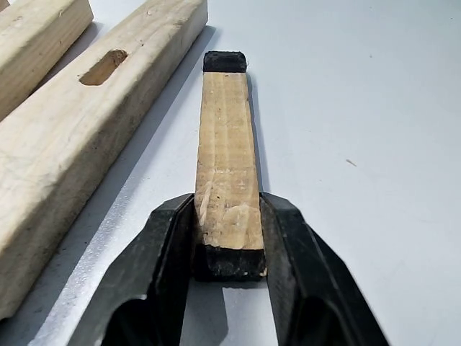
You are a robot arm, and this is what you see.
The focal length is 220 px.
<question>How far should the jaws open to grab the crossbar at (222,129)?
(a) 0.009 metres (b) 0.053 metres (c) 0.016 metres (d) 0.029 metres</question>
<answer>d</answer>
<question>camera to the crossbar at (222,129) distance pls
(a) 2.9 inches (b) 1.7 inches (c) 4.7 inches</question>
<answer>c</answer>
